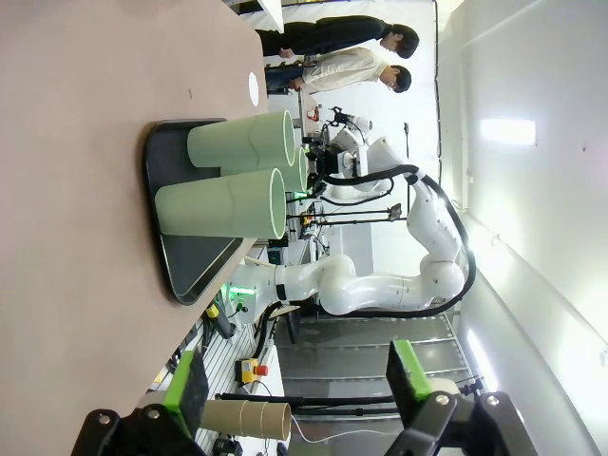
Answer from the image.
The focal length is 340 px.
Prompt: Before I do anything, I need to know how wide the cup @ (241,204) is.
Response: roughly 0.069 m

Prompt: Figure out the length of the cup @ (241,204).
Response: I make the cup @ (241,204) about 0.170 m.

